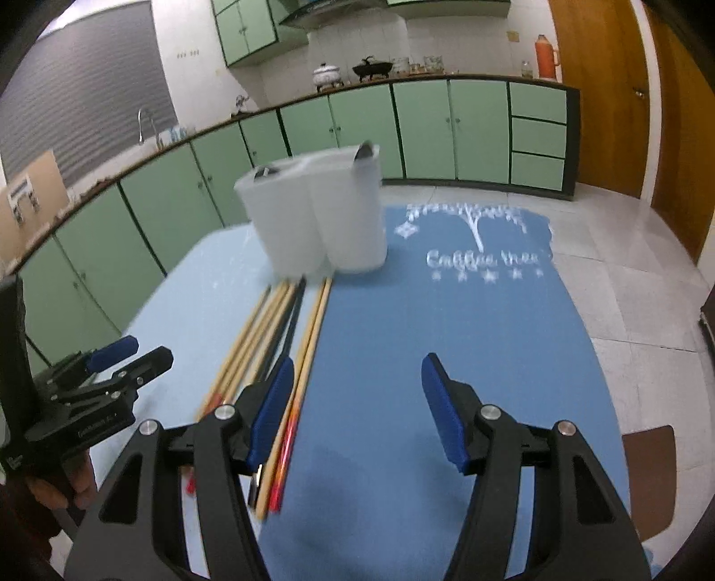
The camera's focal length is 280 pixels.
Give me the depth of pixel (209, 295).
a. 70.3 cm b. 14.8 cm c. 32.3 cm
Answer: c. 32.3 cm
Please identify which of pixel (276, 384) and pixel (218, 246) is nearest the camera.
a. pixel (218, 246) b. pixel (276, 384)
Answer: b. pixel (276, 384)
Pick the nearer of pixel (264, 290) and pixel (365, 325).
a. pixel (264, 290) b. pixel (365, 325)
Answer: b. pixel (365, 325)
Which is the far one, pixel (309, 191) or pixel (438, 179)?
a. pixel (438, 179) b. pixel (309, 191)
Answer: a. pixel (438, 179)
Can you estimate how far pixel (264, 290) is from pixel (309, 191)?
a. 7.9 cm b. 19.6 cm c. 5.0 cm d. 12.5 cm
Answer: d. 12.5 cm
Distance from pixel (209, 295) to pixel (438, 179)?
a. 376.5 cm b. 174.4 cm c. 37.4 cm d. 80.8 cm
Answer: b. 174.4 cm
